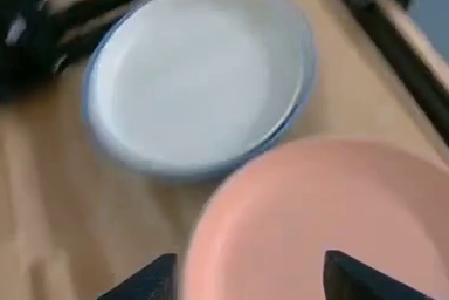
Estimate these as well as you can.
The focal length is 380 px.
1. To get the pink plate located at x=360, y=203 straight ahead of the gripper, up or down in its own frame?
down
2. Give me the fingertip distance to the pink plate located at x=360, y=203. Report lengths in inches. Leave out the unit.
6.5
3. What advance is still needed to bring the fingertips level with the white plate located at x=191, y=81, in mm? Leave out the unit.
243
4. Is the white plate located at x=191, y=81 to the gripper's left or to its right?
left
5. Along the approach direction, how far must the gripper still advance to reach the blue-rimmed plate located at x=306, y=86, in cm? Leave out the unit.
20.1
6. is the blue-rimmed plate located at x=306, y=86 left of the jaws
No.
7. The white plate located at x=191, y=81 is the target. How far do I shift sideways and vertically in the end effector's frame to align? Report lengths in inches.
left 1.2, up 1.5
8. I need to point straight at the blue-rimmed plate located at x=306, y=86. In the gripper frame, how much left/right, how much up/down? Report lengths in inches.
right 2.3, up 1.5
